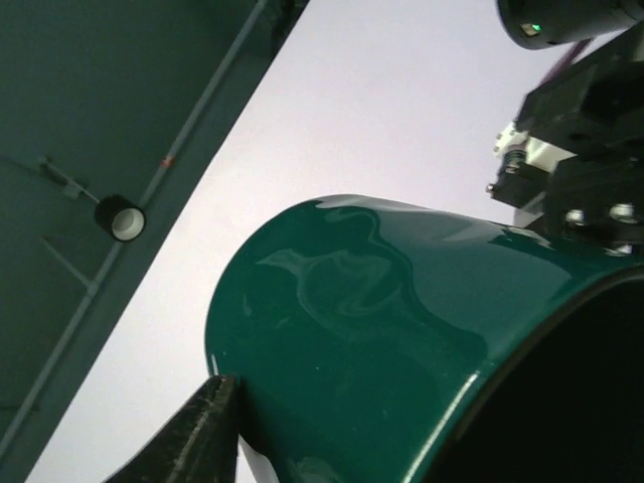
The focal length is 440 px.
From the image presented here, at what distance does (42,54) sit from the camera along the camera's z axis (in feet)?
6.417

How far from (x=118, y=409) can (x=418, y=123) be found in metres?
0.610

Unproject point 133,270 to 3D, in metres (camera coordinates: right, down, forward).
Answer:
(-1.030, 0.156, 2.309)

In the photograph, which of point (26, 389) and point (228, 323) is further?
point (26, 389)

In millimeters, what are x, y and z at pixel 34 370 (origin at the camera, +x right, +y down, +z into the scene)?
(-1673, 753, 2415)

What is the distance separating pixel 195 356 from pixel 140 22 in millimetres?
2155

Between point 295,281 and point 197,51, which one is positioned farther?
point 197,51

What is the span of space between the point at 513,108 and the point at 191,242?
1.630 ft

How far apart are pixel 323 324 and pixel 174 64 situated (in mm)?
2599

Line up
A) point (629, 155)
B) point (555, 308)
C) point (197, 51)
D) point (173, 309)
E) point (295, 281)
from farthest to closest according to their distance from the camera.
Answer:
point (197, 51) → point (173, 309) → point (629, 155) → point (295, 281) → point (555, 308)

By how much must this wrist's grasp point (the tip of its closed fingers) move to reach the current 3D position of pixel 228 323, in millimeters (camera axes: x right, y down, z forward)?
(-17, -15, 5)

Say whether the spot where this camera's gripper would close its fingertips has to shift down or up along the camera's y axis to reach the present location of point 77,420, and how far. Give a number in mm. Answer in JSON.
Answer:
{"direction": "down", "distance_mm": 254}

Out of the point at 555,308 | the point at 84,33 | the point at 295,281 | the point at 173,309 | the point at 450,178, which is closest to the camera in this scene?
the point at 555,308

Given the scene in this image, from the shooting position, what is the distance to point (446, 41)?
616mm

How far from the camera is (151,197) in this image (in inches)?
94.47

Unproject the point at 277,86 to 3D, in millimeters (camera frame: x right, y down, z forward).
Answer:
(-76, -260, 724)

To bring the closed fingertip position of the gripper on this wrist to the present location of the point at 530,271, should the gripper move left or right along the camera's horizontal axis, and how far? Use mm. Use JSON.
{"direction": "right", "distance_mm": 37}

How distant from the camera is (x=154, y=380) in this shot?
2.089 ft

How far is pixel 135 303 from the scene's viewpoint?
70.2 centimetres

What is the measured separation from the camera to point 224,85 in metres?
2.441

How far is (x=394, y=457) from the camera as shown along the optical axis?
6.3 cm

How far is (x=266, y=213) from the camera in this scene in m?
0.650

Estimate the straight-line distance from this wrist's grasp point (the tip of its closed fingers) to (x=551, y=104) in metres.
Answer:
0.113

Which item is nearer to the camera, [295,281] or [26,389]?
[295,281]

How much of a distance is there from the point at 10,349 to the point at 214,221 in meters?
2.336

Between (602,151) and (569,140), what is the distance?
0.010 m

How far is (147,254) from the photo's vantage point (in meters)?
2.305
